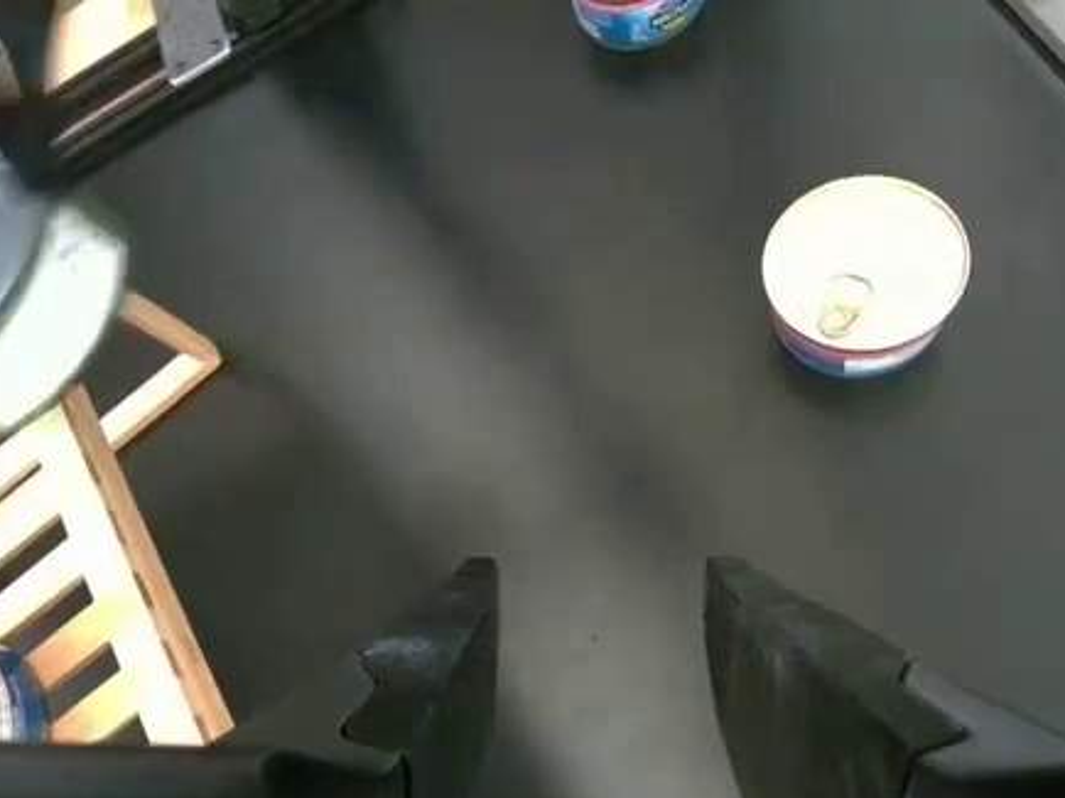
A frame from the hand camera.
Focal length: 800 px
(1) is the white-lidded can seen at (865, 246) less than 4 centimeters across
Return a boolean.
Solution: False
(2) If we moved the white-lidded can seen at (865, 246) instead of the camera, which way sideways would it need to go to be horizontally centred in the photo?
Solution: left
